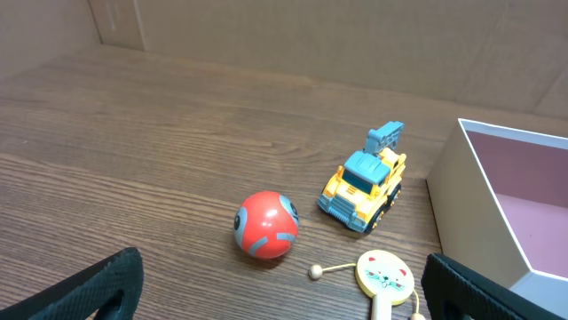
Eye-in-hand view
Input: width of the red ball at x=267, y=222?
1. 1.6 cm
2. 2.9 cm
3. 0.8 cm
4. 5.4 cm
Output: 4
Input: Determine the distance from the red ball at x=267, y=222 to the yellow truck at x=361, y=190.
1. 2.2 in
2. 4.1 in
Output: 2
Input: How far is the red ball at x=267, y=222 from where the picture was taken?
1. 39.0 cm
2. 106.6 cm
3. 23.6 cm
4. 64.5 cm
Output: 3
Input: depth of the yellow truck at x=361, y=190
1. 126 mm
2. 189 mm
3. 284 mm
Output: 3
